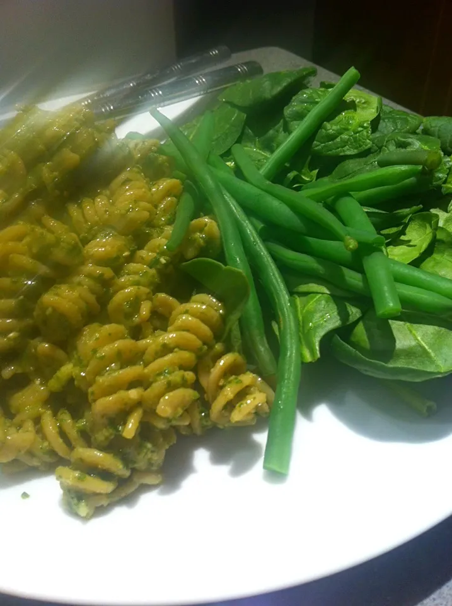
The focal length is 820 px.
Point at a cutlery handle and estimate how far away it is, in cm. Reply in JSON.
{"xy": [179, 90], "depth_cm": 37.0}
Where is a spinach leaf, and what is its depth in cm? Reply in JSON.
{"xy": [266, 88], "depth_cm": 34.3}
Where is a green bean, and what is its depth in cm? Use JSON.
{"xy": [285, 343], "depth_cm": 26.0}
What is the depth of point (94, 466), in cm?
23.7
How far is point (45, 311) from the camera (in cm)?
24.7
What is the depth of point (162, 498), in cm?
24.0
